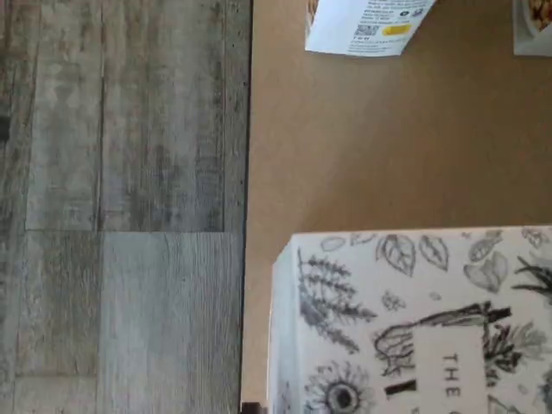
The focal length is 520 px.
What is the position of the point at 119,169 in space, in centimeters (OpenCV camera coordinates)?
(-11.1, -2.6, 37.3)

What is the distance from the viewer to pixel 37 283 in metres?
0.358

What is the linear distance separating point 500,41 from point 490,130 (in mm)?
57

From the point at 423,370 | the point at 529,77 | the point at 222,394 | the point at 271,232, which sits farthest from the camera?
the point at 222,394

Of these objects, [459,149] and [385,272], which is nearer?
[385,272]

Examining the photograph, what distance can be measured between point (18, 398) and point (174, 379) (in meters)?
0.102

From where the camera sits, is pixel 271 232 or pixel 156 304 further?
pixel 156 304

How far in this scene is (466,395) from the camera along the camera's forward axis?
0.108 metres

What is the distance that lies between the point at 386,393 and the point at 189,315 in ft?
0.875

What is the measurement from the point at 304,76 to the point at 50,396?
0.868 feet

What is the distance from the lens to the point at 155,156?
1.233 feet

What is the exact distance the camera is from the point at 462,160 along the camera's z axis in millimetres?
308

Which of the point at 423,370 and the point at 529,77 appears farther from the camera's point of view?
the point at 529,77

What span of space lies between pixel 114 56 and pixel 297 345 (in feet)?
1.079

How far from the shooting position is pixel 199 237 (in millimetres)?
369

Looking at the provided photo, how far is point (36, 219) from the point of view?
1.195 ft

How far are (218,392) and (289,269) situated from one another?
0.851ft

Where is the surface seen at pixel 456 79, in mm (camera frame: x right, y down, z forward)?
(109, -77, 315)

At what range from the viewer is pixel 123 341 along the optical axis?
35.5cm

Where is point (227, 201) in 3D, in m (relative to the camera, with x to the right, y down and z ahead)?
(-0.035, -0.004, 0.374)

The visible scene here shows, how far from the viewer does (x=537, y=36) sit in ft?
0.969

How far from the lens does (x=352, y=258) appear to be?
0.376 ft

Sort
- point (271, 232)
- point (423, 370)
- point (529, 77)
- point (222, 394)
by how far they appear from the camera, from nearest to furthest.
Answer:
point (423, 370) < point (271, 232) < point (529, 77) < point (222, 394)
